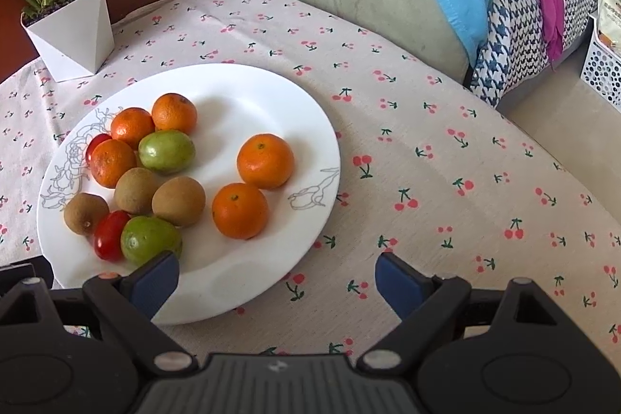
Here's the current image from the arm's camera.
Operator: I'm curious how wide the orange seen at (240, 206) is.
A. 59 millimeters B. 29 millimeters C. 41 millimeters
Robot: B
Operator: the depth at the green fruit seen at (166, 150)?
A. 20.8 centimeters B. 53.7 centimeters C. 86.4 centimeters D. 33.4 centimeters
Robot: A
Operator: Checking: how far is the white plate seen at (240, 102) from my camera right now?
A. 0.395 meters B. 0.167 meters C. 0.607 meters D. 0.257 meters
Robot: D
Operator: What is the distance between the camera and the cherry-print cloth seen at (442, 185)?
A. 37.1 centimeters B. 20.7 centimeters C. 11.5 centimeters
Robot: B
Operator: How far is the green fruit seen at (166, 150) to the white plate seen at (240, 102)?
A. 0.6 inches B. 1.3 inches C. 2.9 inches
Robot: C
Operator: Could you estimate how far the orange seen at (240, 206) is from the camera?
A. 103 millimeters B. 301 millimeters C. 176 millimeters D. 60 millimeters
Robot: C
